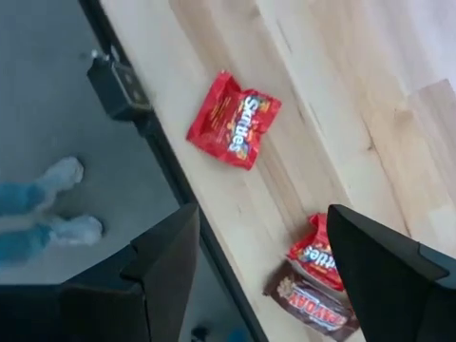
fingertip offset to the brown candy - right: 6 centimetres / down: 17 centimetres / forward: 14 centimetres
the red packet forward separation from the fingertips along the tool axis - 20 centimetres
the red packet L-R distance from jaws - left: 2 centimetres
